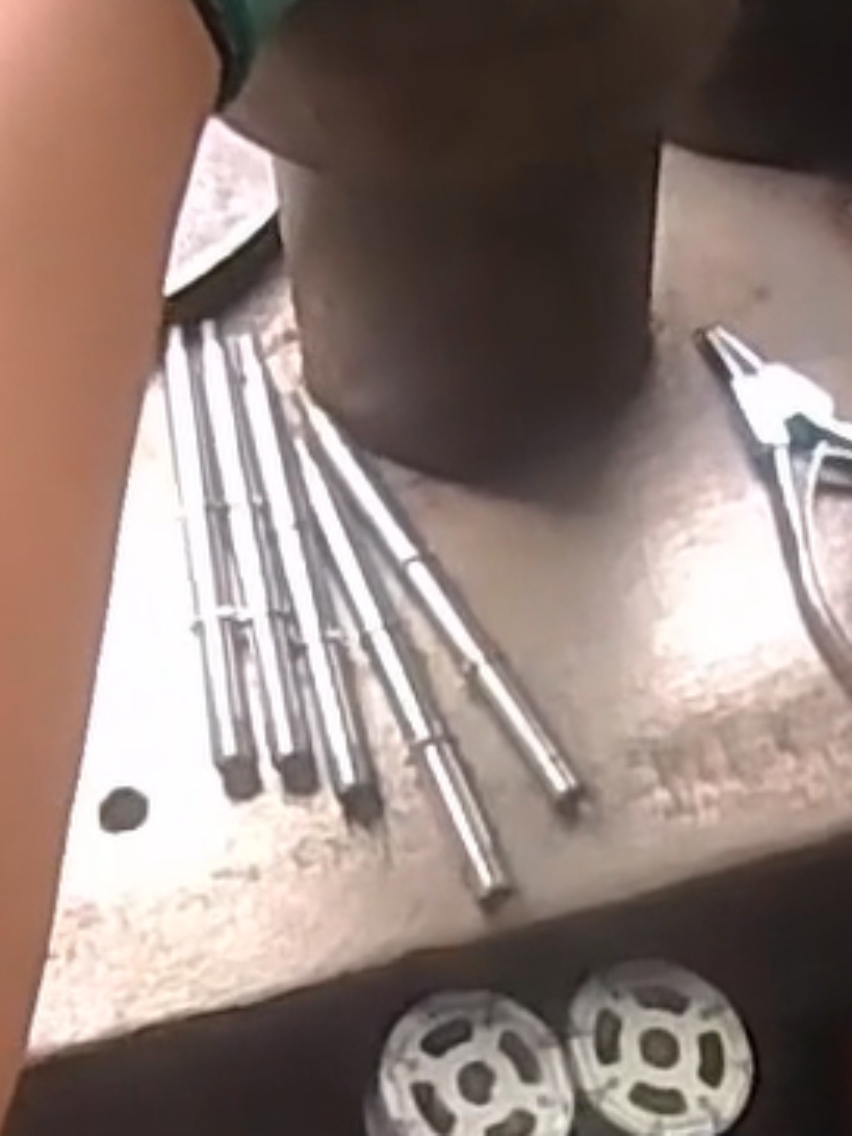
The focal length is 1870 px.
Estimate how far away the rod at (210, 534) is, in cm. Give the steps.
Endpoints: (174, 327), (243, 801)
Physical size ≈ 14.4 cm
Size in the image = √((243 − 174)² + (801 − 327)²) = 479 px
Depth = focal length × physical size / size in the image = 1870 × 14.4 / 479 = 56.2 cm
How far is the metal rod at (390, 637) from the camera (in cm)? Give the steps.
Endpoints: (287, 424), (506, 897)
Physical size ≈ 15.1 cm
Size in the image = √((506 − 287)² + (897 − 424)²) = 521 px
Depth = focal length × physical size / size in the image = 1870 × 15.1 / 521 = 54.2 cm
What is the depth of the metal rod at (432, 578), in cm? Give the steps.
Endpoints: (292, 394), (577, 800)
Physical size ≈ 14.6 cm
Size in the image = √((577 − 292)² + (800 − 394)²) = 496 px
Depth = focal length × physical size / size in the image = 1870 × 14.6 / 496 = 55.0 cm
